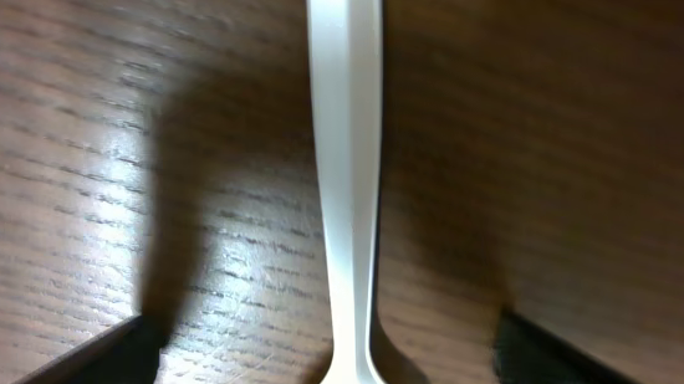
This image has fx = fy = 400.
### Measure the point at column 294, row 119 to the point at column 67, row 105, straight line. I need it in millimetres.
Close to 41 millimetres.

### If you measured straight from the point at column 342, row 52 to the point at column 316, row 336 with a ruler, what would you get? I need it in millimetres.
They're about 65 millimetres apart.

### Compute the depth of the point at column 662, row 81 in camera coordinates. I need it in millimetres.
Looks like 75 millimetres.

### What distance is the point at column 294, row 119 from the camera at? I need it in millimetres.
Roughly 74 millimetres.

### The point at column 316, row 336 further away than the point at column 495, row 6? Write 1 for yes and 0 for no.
1

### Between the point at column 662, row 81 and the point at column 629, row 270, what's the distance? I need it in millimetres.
Approximately 41 millimetres.

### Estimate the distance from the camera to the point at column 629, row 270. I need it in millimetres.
Close to 92 millimetres.

